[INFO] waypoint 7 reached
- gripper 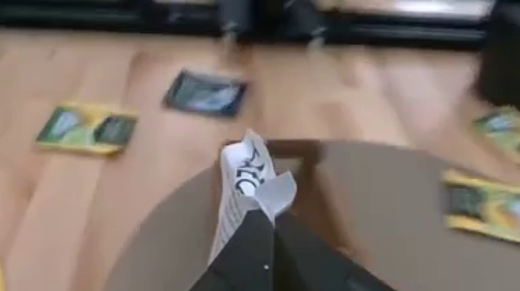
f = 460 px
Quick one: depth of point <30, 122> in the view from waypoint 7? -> ~396 millimetres
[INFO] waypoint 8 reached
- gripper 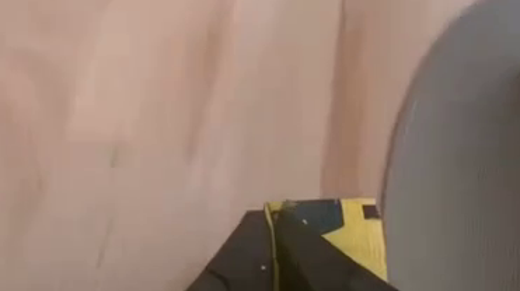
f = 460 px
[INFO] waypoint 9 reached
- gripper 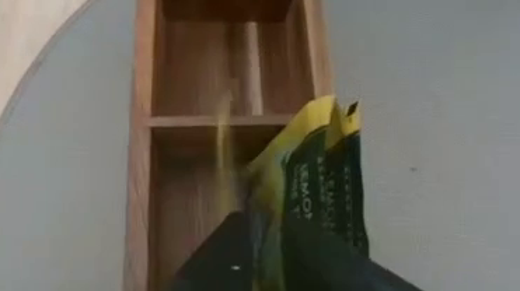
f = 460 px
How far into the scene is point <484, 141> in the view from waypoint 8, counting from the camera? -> ~196 millimetres
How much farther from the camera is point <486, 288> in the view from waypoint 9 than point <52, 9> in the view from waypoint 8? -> 46 millimetres
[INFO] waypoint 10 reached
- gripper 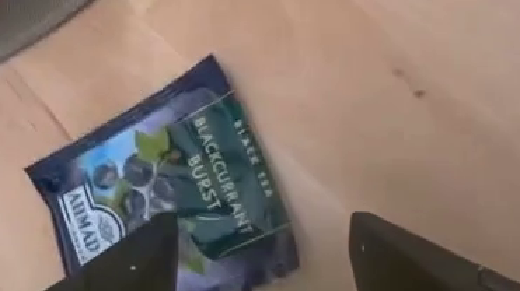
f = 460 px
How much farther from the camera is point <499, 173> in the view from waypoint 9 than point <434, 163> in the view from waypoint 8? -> 48 millimetres
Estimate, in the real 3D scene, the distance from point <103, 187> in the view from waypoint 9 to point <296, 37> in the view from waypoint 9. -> ~112 millimetres
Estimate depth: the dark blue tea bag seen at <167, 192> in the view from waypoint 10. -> ~137 millimetres
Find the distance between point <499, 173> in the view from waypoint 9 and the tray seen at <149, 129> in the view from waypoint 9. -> ~174 millimetres
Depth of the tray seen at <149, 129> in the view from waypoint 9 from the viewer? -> ~167 millimetres
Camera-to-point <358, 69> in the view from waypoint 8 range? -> ~193 millimetres
